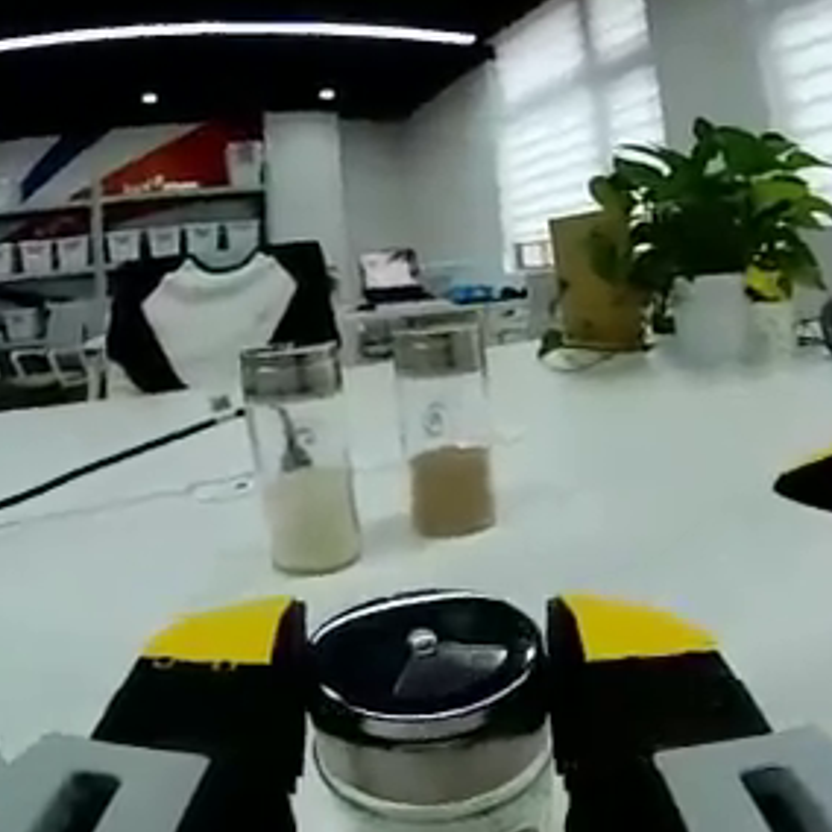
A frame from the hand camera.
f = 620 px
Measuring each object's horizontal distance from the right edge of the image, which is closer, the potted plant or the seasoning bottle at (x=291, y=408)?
The potted plant.
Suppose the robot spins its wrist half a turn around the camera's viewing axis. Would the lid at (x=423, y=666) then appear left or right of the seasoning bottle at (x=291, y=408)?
Left.
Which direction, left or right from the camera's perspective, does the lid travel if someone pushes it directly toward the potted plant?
Right.
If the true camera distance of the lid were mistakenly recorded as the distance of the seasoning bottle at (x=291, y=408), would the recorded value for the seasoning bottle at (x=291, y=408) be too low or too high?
Too low.
